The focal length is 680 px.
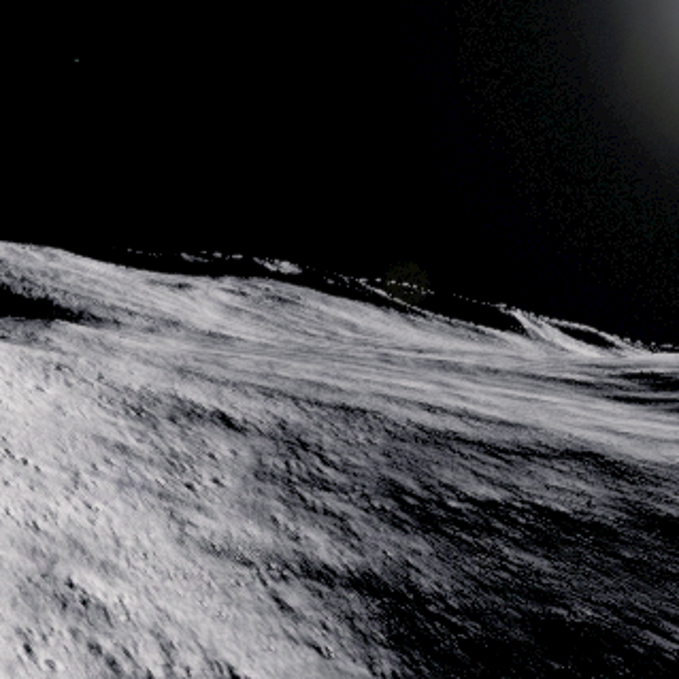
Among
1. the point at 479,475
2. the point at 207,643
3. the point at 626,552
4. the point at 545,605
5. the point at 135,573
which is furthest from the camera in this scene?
the point at 479,475

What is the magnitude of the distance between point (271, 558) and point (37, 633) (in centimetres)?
1784

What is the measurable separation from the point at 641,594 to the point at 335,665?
24455 mm

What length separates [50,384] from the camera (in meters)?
62.5

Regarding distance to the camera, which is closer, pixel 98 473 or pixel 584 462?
pixel 98 473

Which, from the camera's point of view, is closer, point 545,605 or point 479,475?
point 545,605

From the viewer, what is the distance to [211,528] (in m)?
44.3

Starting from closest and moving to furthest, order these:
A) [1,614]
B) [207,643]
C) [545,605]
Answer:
[1,614], [207,643], [545,605]

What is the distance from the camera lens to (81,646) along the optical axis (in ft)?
92.3

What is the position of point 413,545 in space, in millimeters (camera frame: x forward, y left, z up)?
(50234, -5270, -15534)

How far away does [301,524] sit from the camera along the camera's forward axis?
162ft

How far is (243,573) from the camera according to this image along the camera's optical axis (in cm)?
4014

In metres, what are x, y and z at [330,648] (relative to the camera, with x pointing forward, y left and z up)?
(36.10, 0.60, -16.89)

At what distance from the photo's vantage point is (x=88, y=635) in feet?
95.2

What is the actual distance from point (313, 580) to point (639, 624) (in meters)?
20.8

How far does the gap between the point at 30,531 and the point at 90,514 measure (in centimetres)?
505

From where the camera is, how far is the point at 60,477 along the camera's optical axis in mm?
42835

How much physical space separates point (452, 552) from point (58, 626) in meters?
30.1

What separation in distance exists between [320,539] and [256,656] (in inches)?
596

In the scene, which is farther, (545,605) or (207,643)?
(545,605)

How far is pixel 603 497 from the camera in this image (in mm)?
66240

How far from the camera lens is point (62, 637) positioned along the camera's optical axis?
92.1 feet

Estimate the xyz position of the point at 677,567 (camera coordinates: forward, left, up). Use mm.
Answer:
(52336, -24937, -17311)
